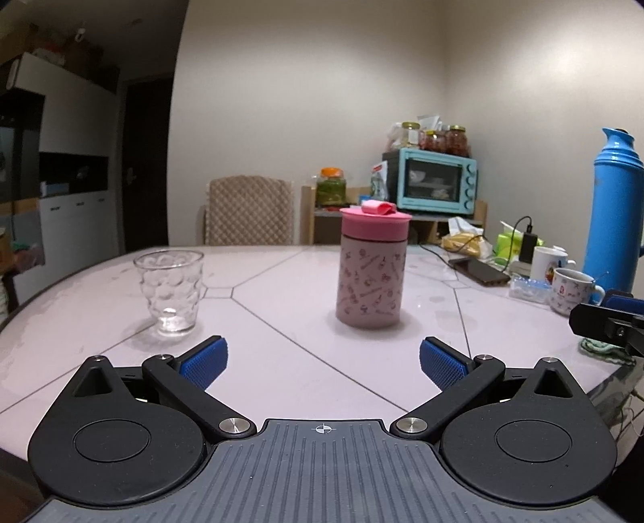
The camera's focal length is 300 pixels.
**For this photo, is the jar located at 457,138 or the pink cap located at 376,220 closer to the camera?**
The pink cap.

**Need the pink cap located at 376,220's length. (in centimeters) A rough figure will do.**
8 centimeters.

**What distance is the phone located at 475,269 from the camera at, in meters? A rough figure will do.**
0.59 meters.

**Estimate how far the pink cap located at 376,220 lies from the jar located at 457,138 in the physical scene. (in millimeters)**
1288 millimeters.

